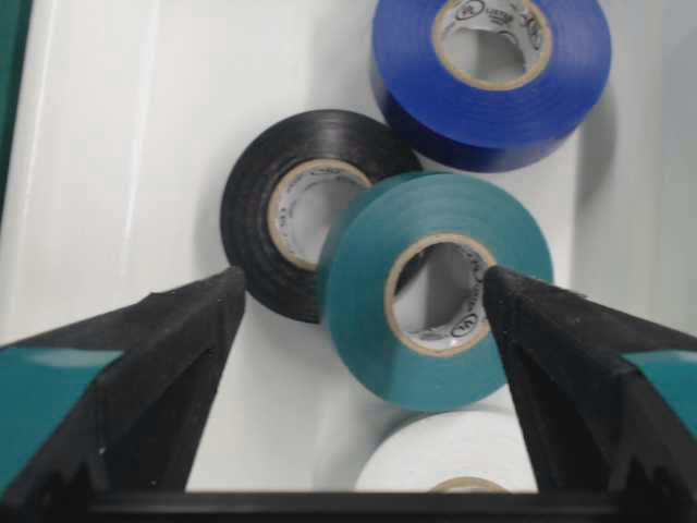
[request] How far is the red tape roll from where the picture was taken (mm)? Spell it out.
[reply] Can't see any red tape roll.
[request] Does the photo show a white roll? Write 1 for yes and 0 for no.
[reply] 1
